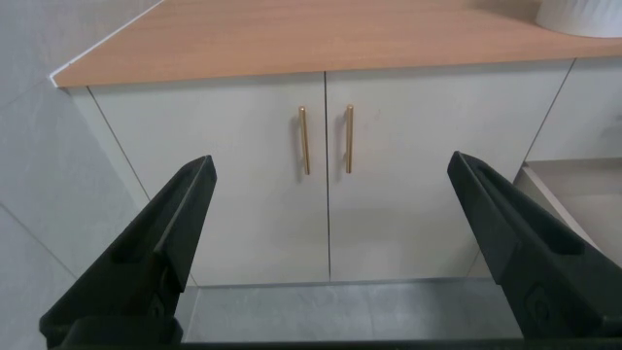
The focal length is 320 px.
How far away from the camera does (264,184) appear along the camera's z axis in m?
0.633

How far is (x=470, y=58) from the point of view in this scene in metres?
0.449

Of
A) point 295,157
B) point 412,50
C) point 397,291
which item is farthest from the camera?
point 397,291

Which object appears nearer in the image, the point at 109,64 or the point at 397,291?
the point at 109,64

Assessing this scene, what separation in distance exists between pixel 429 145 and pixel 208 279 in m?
0.681

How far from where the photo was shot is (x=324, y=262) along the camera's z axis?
0.834 m

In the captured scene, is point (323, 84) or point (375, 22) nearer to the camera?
point (323, 84)

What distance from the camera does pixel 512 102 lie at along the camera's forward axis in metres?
0.506

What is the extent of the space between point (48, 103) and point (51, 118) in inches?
0.84

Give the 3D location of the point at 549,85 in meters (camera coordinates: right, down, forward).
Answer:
(0.372, -0.147, 0.486)

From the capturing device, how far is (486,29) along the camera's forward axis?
533mm

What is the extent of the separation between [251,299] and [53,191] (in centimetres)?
67.3

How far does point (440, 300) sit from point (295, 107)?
0.786 meters

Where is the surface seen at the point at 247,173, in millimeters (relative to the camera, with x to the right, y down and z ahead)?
(-119, -12, 612)

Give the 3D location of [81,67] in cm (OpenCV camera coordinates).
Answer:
(-35.8, -17.6, 49.4)

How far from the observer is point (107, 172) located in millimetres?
582

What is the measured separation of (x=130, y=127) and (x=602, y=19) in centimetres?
73.9

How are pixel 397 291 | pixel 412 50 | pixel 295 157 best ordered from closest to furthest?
pixel 412 50
pixel 295 157
pixel 397 291

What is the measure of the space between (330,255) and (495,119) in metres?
0.484

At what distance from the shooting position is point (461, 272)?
0.878 metres

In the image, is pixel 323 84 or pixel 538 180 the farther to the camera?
pixel 538 180

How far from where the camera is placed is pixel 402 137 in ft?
1.814

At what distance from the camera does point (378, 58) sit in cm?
45.2
